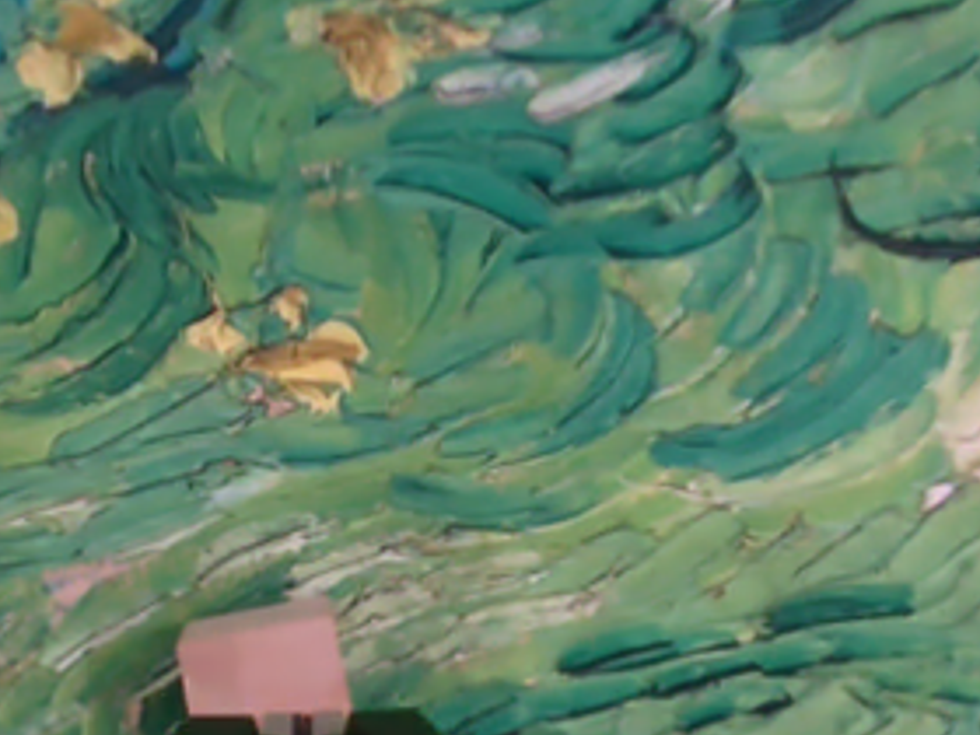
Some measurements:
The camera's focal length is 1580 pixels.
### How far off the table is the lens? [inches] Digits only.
13.1

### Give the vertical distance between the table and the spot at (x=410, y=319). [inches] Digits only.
0.0

